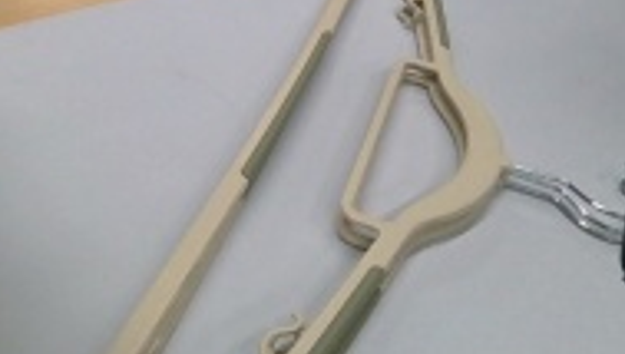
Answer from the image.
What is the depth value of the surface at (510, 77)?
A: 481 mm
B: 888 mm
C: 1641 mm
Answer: A
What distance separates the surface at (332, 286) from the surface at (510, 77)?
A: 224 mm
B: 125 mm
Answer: A
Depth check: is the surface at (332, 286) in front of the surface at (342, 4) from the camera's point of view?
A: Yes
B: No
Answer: A
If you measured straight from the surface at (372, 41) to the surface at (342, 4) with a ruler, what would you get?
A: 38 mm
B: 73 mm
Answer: A
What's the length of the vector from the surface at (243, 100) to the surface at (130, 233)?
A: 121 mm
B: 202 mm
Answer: A
